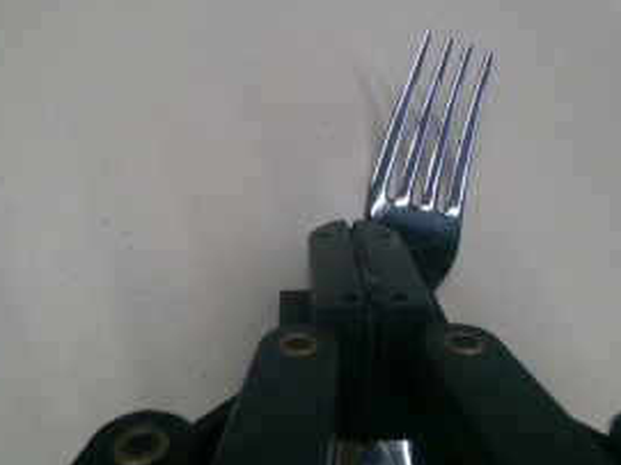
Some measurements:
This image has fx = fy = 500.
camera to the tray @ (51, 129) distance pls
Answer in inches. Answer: ~4.7 inches
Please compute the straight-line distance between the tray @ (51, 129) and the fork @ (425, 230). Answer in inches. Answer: ~3.6 inches
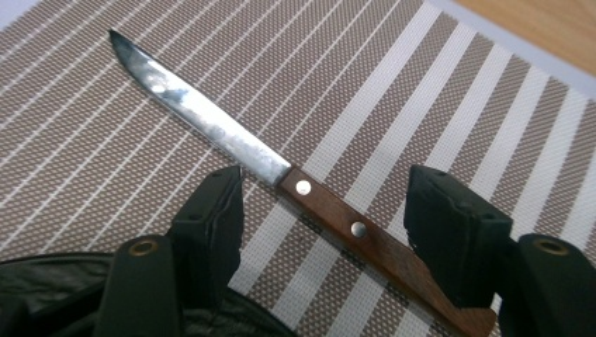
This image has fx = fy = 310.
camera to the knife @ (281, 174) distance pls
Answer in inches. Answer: ~5.1 inches
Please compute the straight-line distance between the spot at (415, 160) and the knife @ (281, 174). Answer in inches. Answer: ~2.6 inches
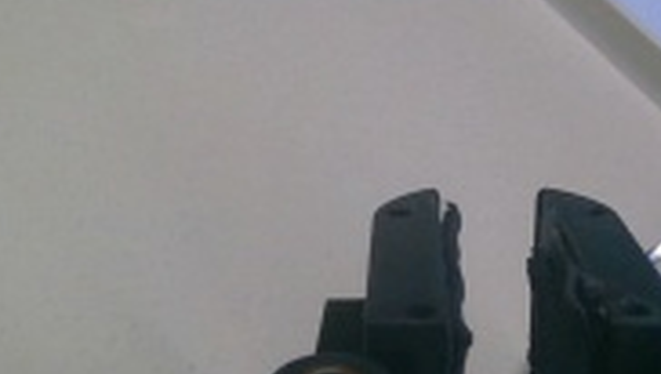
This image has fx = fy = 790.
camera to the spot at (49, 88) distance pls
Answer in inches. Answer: ~8.0 inches
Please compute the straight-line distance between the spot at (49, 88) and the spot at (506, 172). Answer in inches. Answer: ~4.6 inches
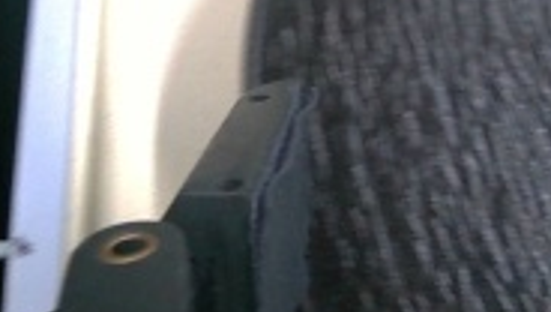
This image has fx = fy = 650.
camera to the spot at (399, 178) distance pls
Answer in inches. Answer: ~5.9 inches
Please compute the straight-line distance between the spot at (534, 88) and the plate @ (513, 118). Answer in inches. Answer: ~0.6 inches
